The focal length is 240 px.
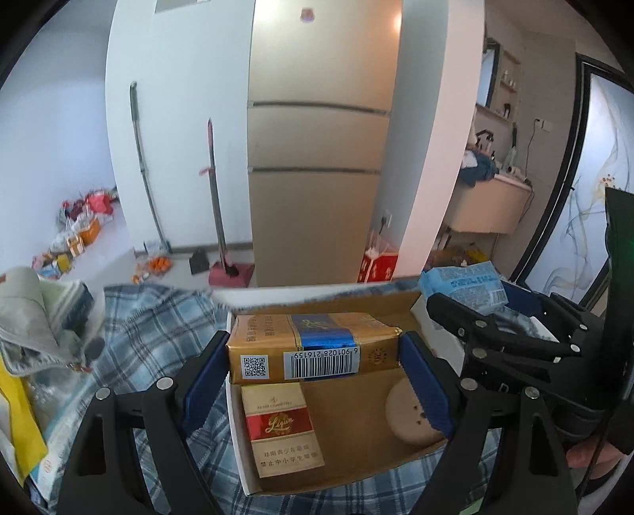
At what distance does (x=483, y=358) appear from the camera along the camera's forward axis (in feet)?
0.260

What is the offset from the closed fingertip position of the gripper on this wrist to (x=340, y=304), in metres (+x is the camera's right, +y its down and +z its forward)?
(0.027, 0.006, 0.140)

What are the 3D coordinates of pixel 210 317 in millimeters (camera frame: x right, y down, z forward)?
(-132, 63, 279)

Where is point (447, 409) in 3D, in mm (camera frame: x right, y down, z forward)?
(40, 44, 57)

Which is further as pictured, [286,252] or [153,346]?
[286,252]

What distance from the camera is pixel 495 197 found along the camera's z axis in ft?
3.695

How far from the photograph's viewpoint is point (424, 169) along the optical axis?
0.990m

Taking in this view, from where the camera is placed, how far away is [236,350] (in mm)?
93

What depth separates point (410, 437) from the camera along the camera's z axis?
17.4 centimetres

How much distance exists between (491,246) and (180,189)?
2.438m

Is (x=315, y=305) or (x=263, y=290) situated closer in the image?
(x=315, y=305)

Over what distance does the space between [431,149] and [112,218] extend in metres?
2.783

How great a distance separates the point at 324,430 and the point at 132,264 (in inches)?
69.53

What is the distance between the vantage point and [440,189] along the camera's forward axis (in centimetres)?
106.9

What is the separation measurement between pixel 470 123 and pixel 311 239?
97.7cm

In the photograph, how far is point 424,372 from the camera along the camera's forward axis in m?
0.078

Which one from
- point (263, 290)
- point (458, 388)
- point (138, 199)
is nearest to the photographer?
point (458, 388)

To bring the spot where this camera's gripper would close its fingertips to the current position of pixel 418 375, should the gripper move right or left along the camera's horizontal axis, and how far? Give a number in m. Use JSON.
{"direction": "right", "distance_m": 0.040}

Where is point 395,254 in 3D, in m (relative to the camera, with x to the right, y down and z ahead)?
(0.428, -0.068, 1.276)

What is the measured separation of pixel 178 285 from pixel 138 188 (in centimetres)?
66.2

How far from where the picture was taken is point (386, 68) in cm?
61.9

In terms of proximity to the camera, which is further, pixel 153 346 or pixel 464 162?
pixel 464 162

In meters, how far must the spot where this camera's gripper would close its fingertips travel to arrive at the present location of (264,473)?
0.134

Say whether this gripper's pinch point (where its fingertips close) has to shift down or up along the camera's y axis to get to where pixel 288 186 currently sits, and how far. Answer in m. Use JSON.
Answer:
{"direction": "up", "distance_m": 0.335}

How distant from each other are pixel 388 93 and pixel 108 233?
2.406 meters

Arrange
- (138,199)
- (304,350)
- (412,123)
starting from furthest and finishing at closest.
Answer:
(138,199) > (412,123) > (304,350)

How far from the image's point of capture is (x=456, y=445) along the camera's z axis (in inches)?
1.64
